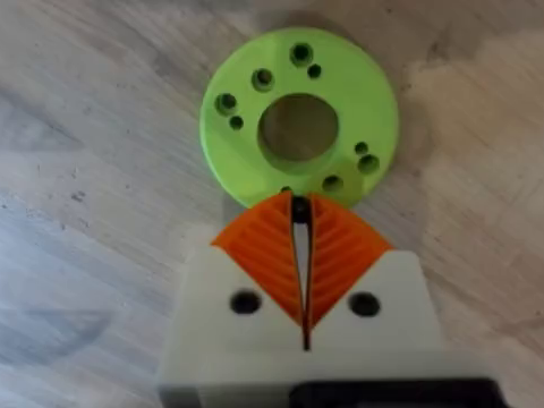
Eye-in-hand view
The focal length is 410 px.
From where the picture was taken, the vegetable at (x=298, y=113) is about 19.9 centimeters away.
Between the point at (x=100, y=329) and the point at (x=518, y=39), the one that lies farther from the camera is the point at (x=100, y=329).
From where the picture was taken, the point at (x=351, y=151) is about 18.8 centimeters away.
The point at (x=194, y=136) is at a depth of 20.5 centimeters.
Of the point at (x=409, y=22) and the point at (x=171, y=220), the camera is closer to the point at (x=409, y=22).
